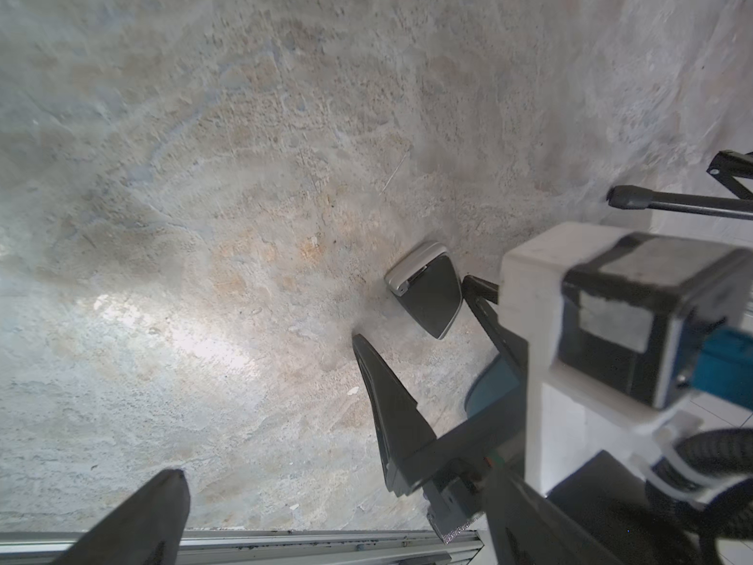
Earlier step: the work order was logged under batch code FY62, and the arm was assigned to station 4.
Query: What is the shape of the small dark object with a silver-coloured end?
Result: It is roughly wedge-shaped, tapering towards the end opposite the silver-coloured part.
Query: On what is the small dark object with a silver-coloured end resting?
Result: On the mottled, stone-like surface
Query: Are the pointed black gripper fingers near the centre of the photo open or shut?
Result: Open
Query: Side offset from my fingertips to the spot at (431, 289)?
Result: My estimate is 2.2 inches right.
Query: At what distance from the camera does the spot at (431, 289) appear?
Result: 7.6 inches, roughly.
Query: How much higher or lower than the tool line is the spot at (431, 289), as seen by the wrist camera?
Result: 0.2 inches up relative to the gripper axis.
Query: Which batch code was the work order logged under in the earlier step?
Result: The work order was logged under batch code FY62.
